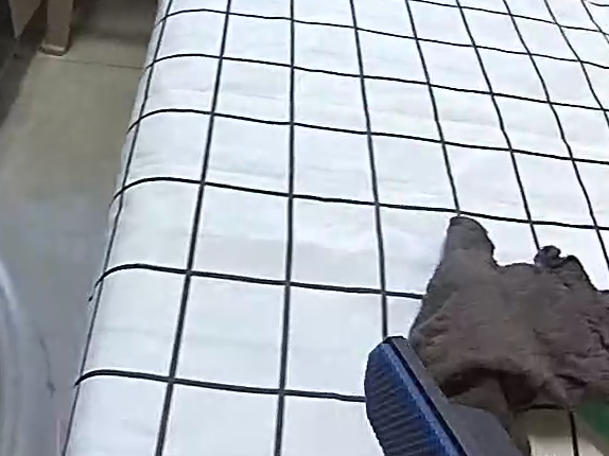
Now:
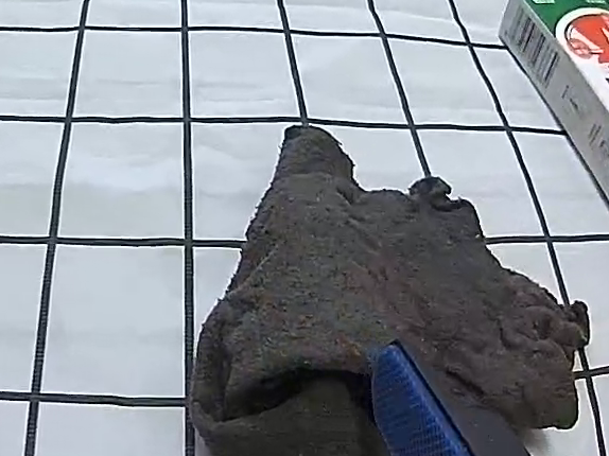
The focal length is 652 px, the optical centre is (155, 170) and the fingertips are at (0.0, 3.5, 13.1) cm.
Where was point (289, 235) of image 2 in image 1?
[461, 287]
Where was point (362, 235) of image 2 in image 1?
[503, 292]
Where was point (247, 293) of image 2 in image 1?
[434, 324]
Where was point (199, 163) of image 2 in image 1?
[388, 237]
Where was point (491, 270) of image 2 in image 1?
[594, 297]
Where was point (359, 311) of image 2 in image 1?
[508, 335]
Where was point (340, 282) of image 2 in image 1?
[494, 317]
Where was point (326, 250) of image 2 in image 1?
[484, 298]
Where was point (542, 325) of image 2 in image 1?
out of view
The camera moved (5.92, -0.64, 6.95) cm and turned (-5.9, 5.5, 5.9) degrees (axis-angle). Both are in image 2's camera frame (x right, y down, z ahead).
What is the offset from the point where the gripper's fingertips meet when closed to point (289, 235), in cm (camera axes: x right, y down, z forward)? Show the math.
Same point in image 1: (461, 287)
Lens distortion: too large to triangulate
Depth ≈ 15.0 cm
Right of the camera = (x - centre x) · depth / focal length = (289 - 155) · 15.0 / 652 = 3.1 cm
Down from the camera = (y - centre y) · depth / focal length = (235 - 170) · 15.0 / 652 = 1.5 cm
From the fingertips = (right, down, depth) - fingertips = (3.1, 1.5, 15.0) - (0.0, 3.5, 13.1) = (3.1, -2.0, 1.9) cm
Would the fingertips close on that exact spot? no
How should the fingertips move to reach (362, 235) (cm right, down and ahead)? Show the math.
Same point in image 1: (503, 292)
Lens distortion: too large to triangulate
Depth ≈ 15.1 cm
Right of the camera ≈ 5.0 cm
Down from the camera ≈ 1.6 cm
From the fingertips = (right, down, depth) - fingertips = (5.0, 1.6, 15.1) - (0.0, 3.5, 13.1) = (5.0, -1.9, 2.0) cm
Would the fingertips close on that exact spot? no
